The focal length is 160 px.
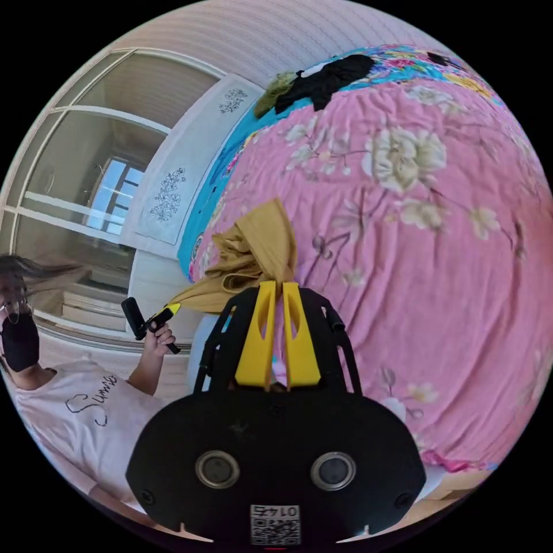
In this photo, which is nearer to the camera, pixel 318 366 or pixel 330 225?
pixel 318 366

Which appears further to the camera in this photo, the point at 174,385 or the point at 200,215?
the point at 174,385

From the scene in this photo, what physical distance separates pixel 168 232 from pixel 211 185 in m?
0.422

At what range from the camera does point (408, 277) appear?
0.472 ft

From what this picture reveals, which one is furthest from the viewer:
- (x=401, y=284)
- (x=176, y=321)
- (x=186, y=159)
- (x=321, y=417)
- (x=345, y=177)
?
(x=176, y=321)

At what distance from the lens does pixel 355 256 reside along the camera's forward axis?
0.197 meters

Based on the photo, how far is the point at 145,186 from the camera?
72.9cm

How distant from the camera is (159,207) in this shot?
2.716 feet

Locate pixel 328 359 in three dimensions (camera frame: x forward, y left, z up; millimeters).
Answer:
(65, -22, -34)

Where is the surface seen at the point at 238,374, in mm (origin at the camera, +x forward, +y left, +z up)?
(60, 16, -38)

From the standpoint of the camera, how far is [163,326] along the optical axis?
35.3 centimetres

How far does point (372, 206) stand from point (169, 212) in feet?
3.773

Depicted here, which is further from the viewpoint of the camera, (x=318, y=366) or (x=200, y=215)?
(x=200, y=215)

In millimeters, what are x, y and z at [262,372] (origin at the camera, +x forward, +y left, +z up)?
(61, 6, -37)

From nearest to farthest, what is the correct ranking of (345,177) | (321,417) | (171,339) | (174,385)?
1. (321,417)
2. (345,177)
3. (171,339)
4. (174,385)

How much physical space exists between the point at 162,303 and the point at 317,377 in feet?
4.797

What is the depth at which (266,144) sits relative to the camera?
1.459 ft

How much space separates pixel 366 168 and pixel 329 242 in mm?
150

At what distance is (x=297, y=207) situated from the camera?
0.962 ft

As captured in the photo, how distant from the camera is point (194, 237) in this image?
800 mm

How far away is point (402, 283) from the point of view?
14.8 centimetres

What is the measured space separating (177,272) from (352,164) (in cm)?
130.3

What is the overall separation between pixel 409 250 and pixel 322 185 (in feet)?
0.642
